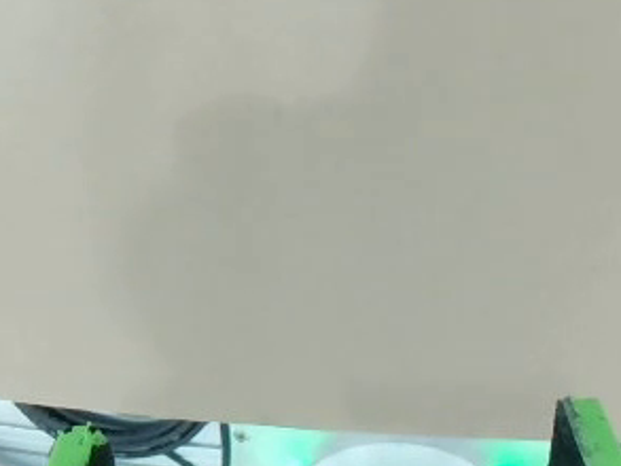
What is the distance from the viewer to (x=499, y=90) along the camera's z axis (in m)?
0.210

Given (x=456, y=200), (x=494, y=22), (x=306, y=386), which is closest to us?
(x=494, y=22)

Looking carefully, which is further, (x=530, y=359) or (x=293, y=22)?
(x=530, y=359)

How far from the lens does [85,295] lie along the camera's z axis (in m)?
0.272

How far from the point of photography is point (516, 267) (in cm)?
24.1

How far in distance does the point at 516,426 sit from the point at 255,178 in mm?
137

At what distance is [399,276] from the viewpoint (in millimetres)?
249

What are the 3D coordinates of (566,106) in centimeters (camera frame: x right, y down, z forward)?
(7.3, -3.6, 21.0)

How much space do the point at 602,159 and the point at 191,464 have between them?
412mm

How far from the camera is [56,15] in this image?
216 mm

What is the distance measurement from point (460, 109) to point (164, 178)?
95mm

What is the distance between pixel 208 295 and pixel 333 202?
5.9 centimetres

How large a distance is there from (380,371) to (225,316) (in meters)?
0.059

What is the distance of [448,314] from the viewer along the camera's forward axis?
25.4cm

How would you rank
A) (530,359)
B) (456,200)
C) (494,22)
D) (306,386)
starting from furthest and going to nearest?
1. (306,386)
2. (530,359)
3. (456,200)
4. (494,22)

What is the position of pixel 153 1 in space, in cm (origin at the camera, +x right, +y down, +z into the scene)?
(-4.5, -6.6, 21.0)

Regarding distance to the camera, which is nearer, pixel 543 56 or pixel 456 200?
pixel 543 56

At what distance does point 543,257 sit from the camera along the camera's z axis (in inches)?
9.34

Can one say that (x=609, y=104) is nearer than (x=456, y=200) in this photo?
Yes

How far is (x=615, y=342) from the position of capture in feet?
0.825

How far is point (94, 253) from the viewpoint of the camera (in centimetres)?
26.1

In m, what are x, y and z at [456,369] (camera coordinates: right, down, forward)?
(0.052, 0.048, 0.267)

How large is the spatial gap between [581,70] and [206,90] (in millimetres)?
108
